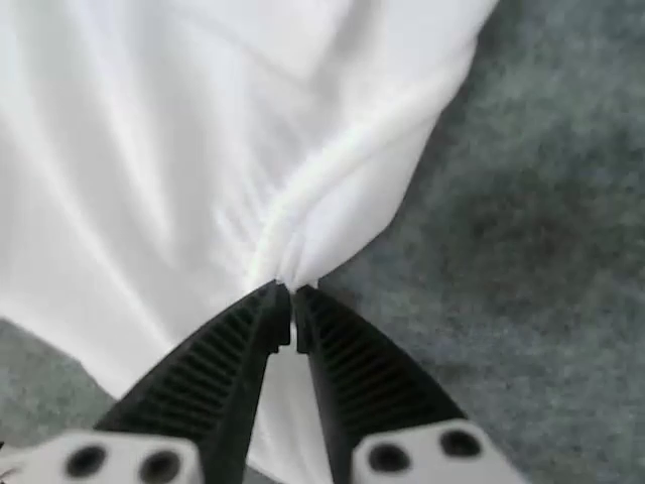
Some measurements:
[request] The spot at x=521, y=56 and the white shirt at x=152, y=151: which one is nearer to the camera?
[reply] the spot at x=521, y=56
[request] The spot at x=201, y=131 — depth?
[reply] 12.1 centimeters
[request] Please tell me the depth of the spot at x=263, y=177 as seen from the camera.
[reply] 12.2 centimeters
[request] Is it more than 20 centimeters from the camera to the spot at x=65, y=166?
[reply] no
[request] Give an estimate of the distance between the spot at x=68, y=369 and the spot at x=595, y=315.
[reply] 18.4 centimeters
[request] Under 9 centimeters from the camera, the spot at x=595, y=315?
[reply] no
